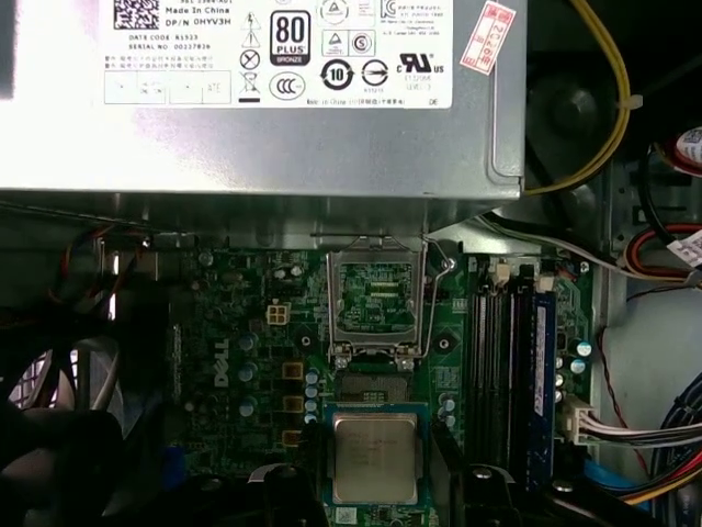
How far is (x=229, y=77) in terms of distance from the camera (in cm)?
9.4

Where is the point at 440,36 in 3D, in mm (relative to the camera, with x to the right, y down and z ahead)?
(19, -50, 93)

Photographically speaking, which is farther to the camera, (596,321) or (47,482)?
(596,321)

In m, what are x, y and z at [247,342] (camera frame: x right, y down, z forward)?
(-0.055, 0.039, 0.230)

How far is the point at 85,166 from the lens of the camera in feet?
0.311

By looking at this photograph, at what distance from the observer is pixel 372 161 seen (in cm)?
9.4

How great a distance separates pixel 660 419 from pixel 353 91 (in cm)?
26.4

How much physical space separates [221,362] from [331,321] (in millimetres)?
68

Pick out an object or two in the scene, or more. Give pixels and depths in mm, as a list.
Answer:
- metal-framed rectangular socket [373, 387]: 235 mm
- silver box-shaped power supply [275, 144]: 94 mm
- green motherboard [236, 374]: 237 mm

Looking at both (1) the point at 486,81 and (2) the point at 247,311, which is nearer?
(1) the point at 486,81

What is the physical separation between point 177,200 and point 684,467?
0.224 meters

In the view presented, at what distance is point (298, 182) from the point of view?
95 mm

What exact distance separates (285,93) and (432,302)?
0.151m

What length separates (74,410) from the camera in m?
0.140

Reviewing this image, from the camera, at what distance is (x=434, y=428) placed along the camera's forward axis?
0.144m

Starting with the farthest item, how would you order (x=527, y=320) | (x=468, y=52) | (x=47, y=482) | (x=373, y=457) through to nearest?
(x=527, y=320), (x=373, y=457), (x=47, y=482), (x=468, y=52)

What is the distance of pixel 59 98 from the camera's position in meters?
0.094

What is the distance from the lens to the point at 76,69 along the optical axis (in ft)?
0.309
